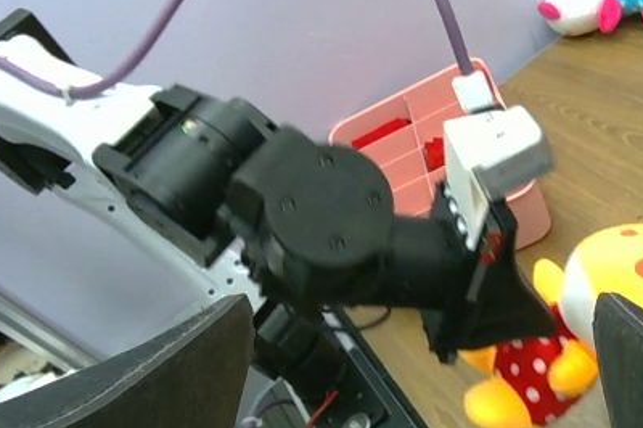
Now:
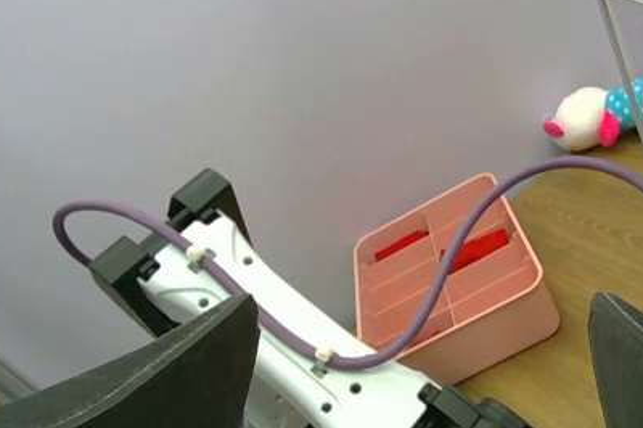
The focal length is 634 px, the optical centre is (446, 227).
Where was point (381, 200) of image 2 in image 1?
[359, 83]
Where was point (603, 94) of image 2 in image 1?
out of view
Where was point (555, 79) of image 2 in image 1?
out of view
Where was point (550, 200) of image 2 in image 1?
[542, 90]
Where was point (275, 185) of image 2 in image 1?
[242, 64]
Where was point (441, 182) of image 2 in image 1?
[424, 65]
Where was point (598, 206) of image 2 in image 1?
[594, 100]
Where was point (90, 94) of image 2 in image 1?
out of view
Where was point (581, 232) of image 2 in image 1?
[574, 128]
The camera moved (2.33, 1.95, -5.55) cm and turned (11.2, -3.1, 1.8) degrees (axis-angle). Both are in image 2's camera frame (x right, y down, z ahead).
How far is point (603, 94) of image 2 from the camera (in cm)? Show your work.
Same point in image 1: out of view, so can't triangulate
Depth ≈ 98.3 cm
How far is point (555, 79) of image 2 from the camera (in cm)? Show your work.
Same point in image 1: out of view, so can't triangulate
Depth ≈ 105.7 cm
